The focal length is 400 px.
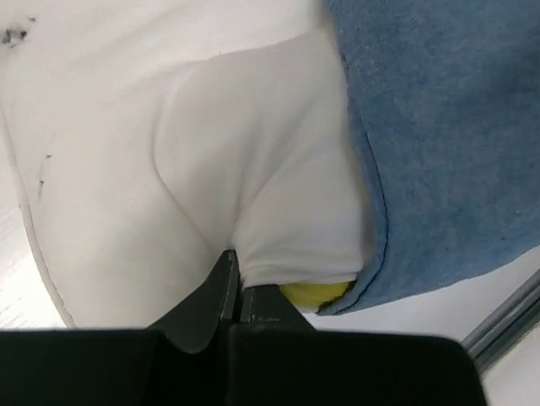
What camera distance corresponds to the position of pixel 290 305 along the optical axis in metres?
0.092

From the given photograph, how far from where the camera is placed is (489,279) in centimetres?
39.7

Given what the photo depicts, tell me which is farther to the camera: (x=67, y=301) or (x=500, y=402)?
(x=500, y=402)

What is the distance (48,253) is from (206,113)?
0.161 metres

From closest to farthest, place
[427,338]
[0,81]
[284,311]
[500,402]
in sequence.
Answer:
[427,338]
[284,311]
[0,81]
[500,402]

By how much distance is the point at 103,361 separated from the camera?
0.032 m

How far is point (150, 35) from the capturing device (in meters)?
0.306

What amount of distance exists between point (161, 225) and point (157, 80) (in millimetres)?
111

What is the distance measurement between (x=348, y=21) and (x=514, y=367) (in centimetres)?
37.5

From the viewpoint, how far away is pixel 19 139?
295 millimetres

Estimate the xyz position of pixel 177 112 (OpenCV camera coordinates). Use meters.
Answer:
(-0.069, -0.067, 0.297)

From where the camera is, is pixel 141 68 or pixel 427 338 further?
pixel 141 68

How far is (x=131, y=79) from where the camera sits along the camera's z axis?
0.304 meters

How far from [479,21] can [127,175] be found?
267mm

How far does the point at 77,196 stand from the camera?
0.294 meters

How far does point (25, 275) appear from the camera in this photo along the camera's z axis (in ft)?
0.977

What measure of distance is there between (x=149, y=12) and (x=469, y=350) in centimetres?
42.7

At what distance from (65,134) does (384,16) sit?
9.72 inches

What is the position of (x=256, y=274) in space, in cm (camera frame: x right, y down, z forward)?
(-0.4, 2.1, 11.6)

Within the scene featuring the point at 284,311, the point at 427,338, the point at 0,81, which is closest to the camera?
the point at 427,338

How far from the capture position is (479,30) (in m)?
0.269

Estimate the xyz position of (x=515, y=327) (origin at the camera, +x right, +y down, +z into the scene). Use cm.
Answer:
(25.3, 12.8, 40.7)

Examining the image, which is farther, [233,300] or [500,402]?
[500,402]
